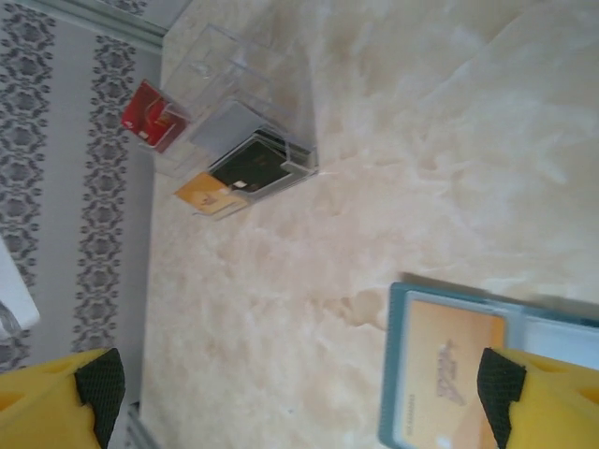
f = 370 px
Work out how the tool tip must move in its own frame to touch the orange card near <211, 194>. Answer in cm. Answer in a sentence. It's 9.5 centimetres to the left, 6.8 centimetres down and 30.8 centimetres forward.
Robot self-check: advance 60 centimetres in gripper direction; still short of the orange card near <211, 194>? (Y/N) N.
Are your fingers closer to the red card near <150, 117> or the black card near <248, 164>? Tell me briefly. It would be the black card.
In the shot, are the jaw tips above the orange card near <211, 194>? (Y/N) N.
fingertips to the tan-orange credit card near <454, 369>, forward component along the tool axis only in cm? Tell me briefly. 7.7 centimetres in the pointing direction.
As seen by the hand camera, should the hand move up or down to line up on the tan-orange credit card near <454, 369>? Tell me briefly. Down in the wrist-cam view.
